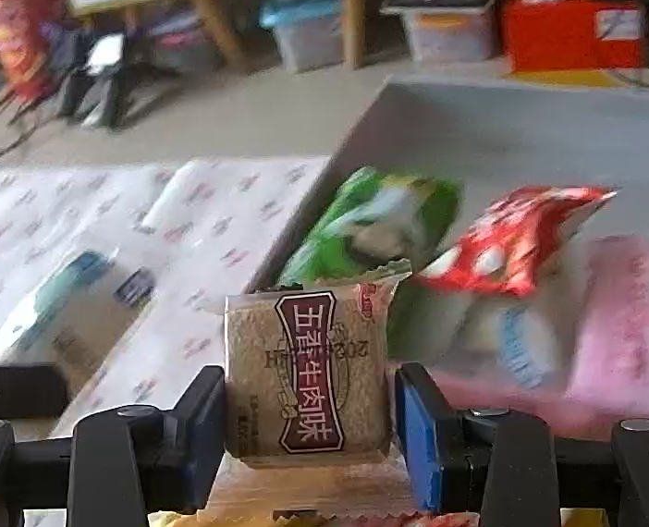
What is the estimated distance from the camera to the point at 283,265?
0.294 meters

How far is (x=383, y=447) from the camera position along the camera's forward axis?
0.126 metres

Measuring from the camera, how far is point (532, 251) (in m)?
0.255

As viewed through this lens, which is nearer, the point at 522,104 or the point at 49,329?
the point at 49,329

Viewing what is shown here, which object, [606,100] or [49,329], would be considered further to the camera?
[606,100]

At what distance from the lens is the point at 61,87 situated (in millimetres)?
1386

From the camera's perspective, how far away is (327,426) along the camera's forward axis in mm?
128

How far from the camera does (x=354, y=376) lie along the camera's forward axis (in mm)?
130

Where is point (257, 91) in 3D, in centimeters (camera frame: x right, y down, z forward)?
(-12.1, -30.9, 121.9)

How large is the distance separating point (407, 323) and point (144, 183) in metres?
0.242

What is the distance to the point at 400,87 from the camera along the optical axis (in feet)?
1.238

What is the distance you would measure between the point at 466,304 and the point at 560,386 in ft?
0.173

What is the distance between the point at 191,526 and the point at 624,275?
0.194m

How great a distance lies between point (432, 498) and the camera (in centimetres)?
9.2

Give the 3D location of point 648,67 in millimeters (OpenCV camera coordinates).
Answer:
(519, -304, 984)

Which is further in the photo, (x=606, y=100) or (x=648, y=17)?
(x=648, y=17)

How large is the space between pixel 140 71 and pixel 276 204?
98.5 cm

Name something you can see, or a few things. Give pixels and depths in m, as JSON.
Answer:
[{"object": "dark red label", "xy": [311, 377], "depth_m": 0.131}]
